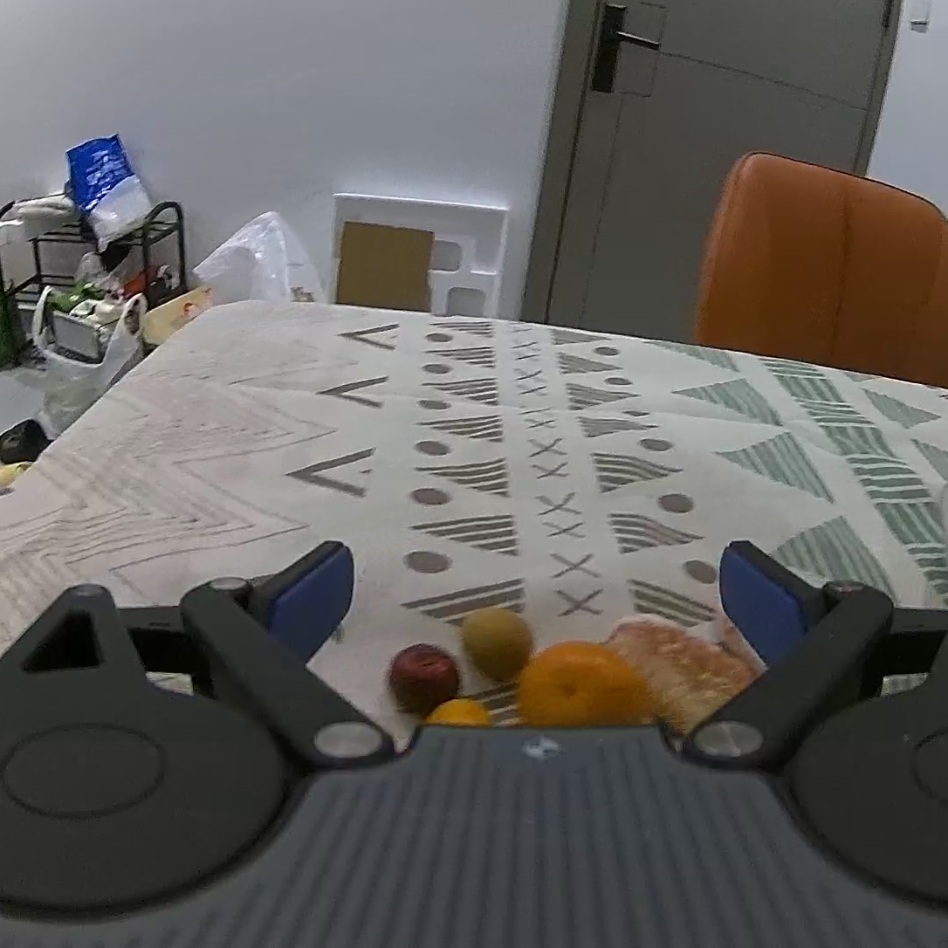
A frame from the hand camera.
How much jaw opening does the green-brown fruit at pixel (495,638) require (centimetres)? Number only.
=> 2.5
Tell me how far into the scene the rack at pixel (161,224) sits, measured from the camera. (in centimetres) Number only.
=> 155.0
